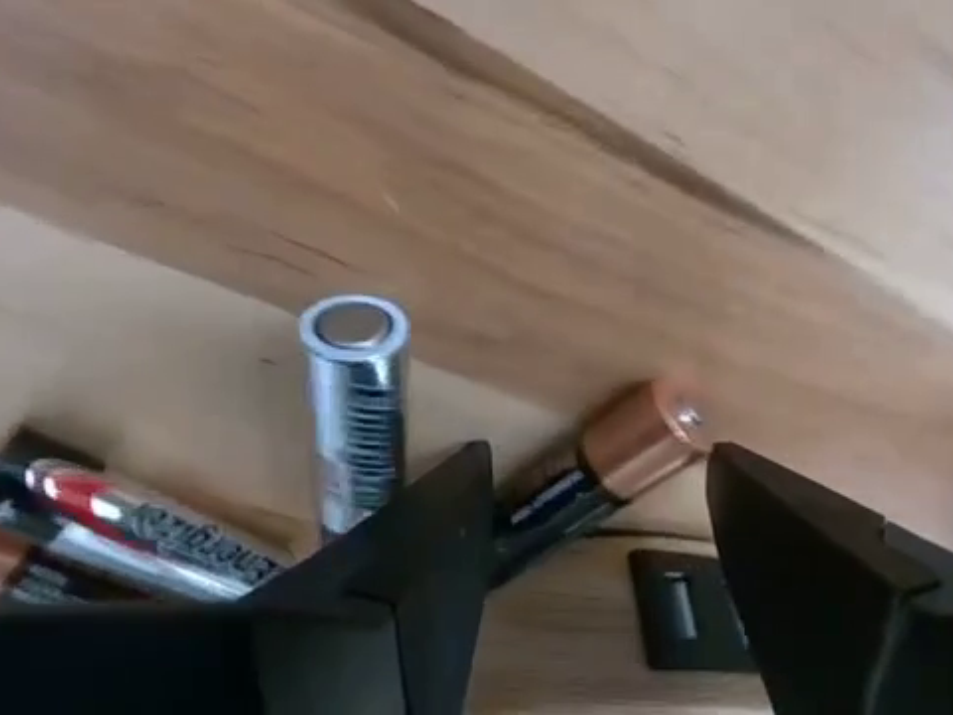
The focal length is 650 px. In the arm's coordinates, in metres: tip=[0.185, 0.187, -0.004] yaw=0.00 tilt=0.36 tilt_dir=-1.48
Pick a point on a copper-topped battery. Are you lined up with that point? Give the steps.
Copper-topped battery: at (596, 467)
Spot straight below the gripper: (609, 470)
Error right in the image ≈ -0.002 m
Error up in the image ≈ 0.004 m
Image right, in the arm's axes = (cos(yaw), sin(yaw)) = (cos(0.00), sin(0.00)) = (1.000, 0.000)
Image up, in the arm's axes = (-sin(yaw), cos(yaw)) = (0.000, 1.000)
Move = error right * image right + error up * image up = -0.002 * (1.000, 0.000) + 0.004 * (0.000, 1.000) = (-0.002, 0.004) m
Target = tip + move = (0.185, 0.187) + (-0.002, 0.004) = (0.183, 0.191) m
Distance to move = sqrt((-0.002)^2 + 0.004^2) = 0.004 m
Lined up (within 0.02 m)? 0.004 < 0.02, so yes
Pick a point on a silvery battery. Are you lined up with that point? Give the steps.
Silvery battery: at (350, 398)
Spot straight below the gripper: (609, 470)
Error right in the image ≈ -0.037 m
Error up in the image ≈ 0.026 m
Image right, in the arm's axes = (cos(yaw), sin(yaw)) = (cos(0.00), sin(0.00)) = (1.000, 0.000)
Image up, in the arm's axes = (-sin(yaw), cos(yaw)) = (0.000, 1.000)
Move = error right * image right + error up * image up = -0.037 * (1.000, 0.000) + 0.026 * (0.000, 1.000) = (-0.037, 0.026) m
Target = tip + move = (0.185, 0.187) + (-0.037, 0.026) = (0.148, 0.213) m
Distance to move = sqrt((-0.037)^2 + 0.026^2) = 0.045 m
Lined up (within 0.02 m)? 0.045 >= 0.02, so no
